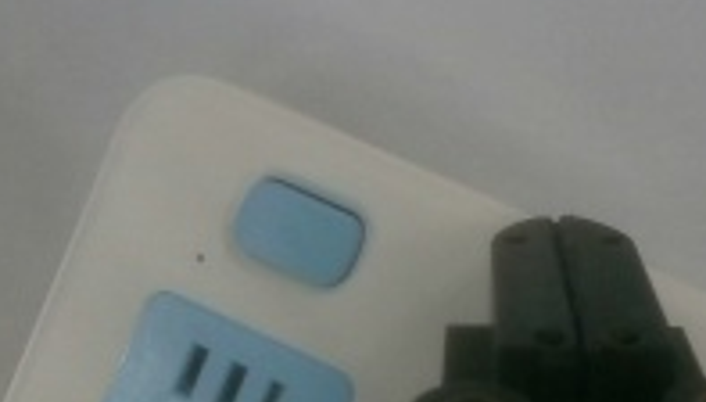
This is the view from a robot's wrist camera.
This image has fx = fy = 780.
Operator: Please tell me the depth of the power strip located at (x=266, y=339) as seen from the camera. Report lengths in inches.
Robot: 4.6 inches.
Operator: Could you estimate how far the spot at (x=654, y=184) is from the camera? Report lengths in inches.
Robot: 5.2 inches.
Operator: I want to know how far the spot at (x=170, y=109) is from the camera. Report lengths in inches.
Robot: 4.8 inches.
Operator: Estimate depth: the spot at (x=410, y=357). Report lengths in inches.
Robot: 4.4 inches.
Operator: The spot at (x=309, y=209) is how far from the camera? Report lengths in inches.
Robot: 4.5 inches.
Operator: Check: the spot at (x=406, y=80) nearer than 2 inches to camera?
Robot: No.
Operator: The spot at (x=360, y=274) closer than the spot at (x=585, y=296)?
Robot: No.
